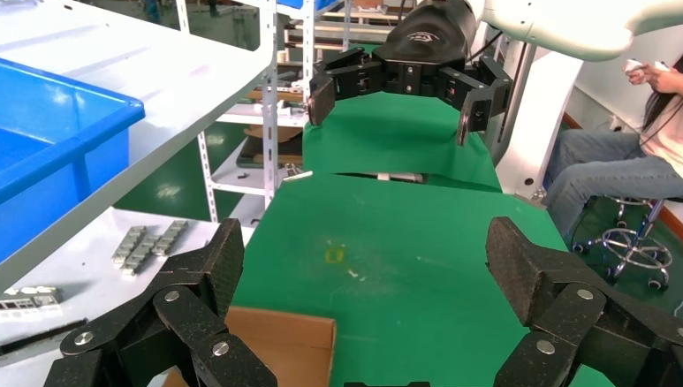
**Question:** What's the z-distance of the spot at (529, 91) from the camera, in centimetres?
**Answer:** Close to 187.4 cm.

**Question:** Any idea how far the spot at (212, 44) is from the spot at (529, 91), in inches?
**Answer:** About 64.8 in apart.

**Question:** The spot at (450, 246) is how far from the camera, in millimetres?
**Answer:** It's about 740 mm away.

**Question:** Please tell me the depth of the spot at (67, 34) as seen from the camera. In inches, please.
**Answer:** Roughly 24.0 in.

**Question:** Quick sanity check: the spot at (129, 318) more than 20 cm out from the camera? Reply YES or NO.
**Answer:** NO

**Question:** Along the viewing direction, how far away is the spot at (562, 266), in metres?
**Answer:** 0.120 m, roughly.

